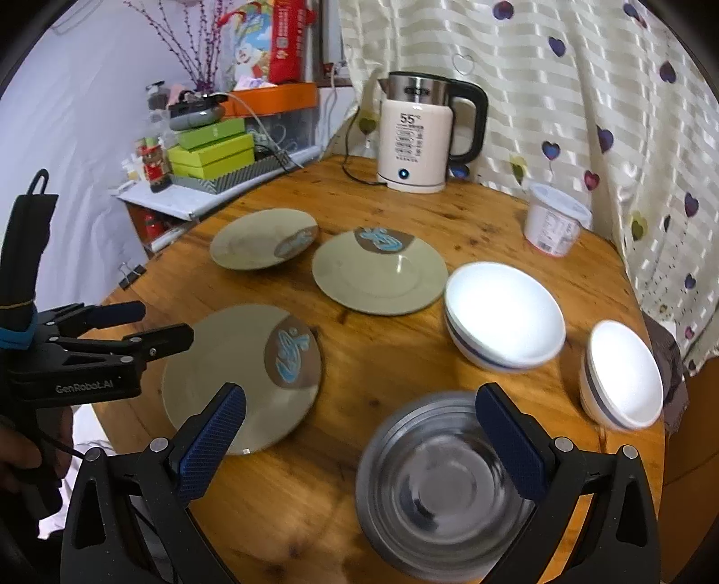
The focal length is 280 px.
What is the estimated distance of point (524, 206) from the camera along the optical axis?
1.656 ft

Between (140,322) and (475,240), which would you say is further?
(475,240)

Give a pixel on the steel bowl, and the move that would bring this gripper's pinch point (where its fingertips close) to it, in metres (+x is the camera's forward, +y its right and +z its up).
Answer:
(441, 490), offset (0.030, 0.058, -0.096)

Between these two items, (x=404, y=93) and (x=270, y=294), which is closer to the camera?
(x=270, y=294)

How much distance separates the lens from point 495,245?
378 mm

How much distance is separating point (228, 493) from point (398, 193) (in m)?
0.52

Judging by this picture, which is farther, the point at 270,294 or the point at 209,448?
the point at 270,294

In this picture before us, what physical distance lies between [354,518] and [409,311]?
0.18m

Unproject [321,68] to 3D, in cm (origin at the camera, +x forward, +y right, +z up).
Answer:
(60.9, -11.3, 72.2)

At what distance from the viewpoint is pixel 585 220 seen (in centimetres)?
30.1

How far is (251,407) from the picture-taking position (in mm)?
202

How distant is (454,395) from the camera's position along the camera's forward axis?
0.17 m

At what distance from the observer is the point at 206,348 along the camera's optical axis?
23.7cm

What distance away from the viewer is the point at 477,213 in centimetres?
45.1

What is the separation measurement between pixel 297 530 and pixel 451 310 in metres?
0.20

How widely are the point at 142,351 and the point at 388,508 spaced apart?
0.18 m

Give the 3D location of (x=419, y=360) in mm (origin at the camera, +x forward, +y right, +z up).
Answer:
(242, 55, -50)

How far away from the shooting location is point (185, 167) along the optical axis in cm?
53.8
